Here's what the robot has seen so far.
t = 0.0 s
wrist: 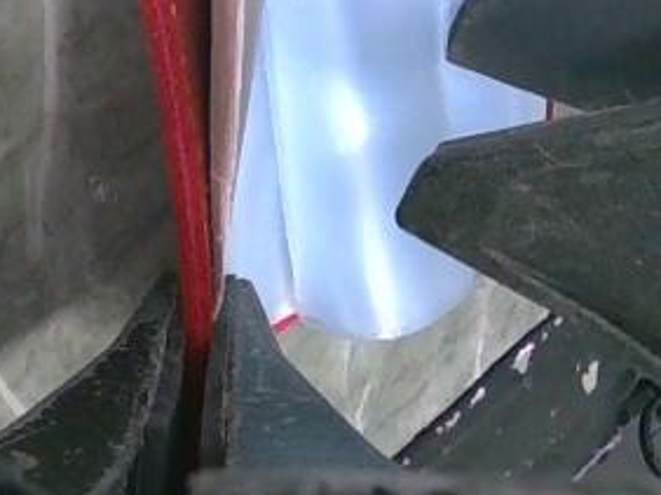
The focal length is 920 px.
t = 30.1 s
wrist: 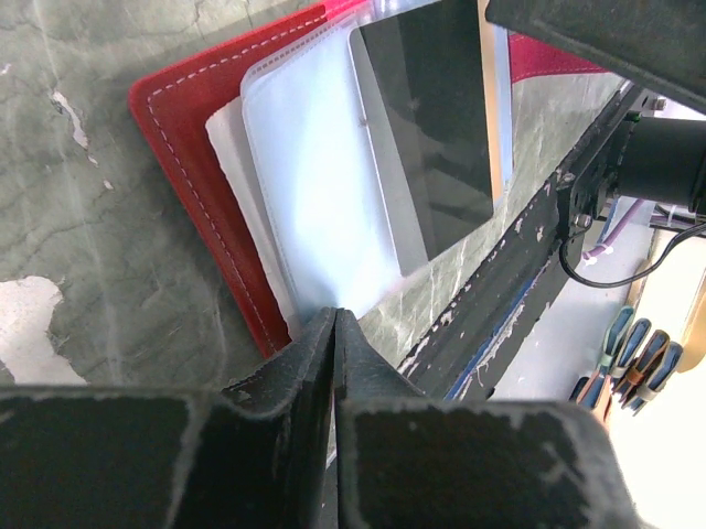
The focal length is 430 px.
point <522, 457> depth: 0.03 m
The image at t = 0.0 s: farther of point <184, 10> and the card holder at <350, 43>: the card holder at <350, 43>
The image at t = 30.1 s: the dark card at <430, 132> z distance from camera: 0.15 m
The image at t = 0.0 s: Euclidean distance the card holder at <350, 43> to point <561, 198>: 0.06 m
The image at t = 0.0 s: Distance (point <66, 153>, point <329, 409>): 0.08 m
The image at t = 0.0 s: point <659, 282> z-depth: 0.12 m
